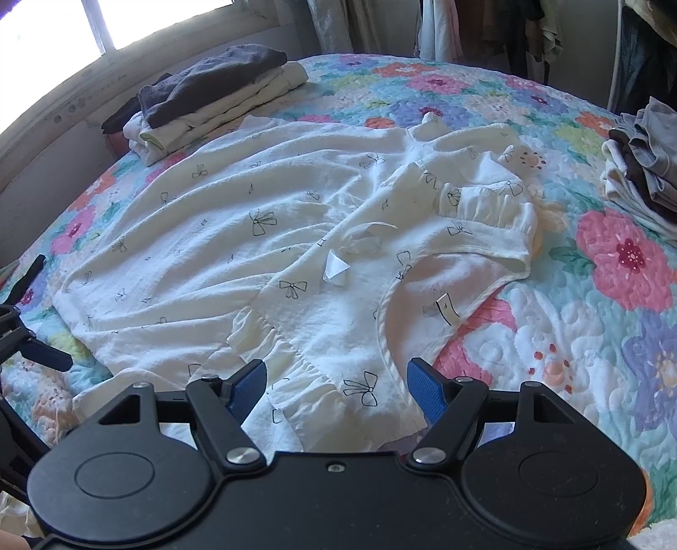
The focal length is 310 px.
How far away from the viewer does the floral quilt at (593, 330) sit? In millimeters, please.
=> 225 mm
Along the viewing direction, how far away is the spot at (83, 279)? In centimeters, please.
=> 40.6 cm
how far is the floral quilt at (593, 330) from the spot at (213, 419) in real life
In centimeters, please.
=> 31.5 cm
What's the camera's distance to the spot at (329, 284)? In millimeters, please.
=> 297 mm
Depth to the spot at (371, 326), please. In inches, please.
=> 10.4 in
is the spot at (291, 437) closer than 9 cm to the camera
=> no
